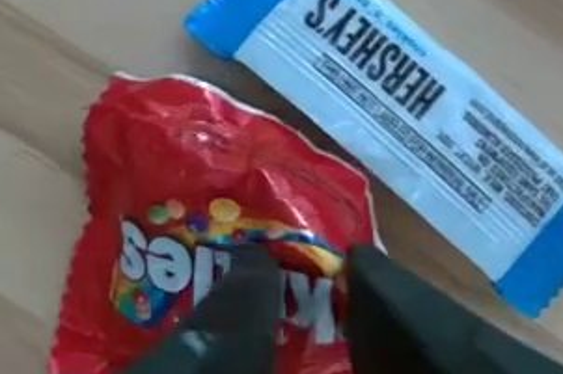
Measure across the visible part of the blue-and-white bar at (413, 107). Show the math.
Actual size: about 2.8 cm
Edge pixels: (365, 164), (456, 58)
Apparent size = sqrt((456 - 365)^2 + (164 - 58)^2) = 140 px
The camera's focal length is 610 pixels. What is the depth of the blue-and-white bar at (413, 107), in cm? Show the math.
Distance from the camera = focal length * actual size / apparent size = 610 * 2.8 / 140 = 12.2 cm
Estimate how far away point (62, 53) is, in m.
0.128
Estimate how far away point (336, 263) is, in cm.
10.5
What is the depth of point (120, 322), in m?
0.117
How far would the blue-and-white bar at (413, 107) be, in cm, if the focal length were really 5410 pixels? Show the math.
Distance from the camera = focal length * actual size / apparent size = 5410 * 2.8 / 140 = 108.2 cm
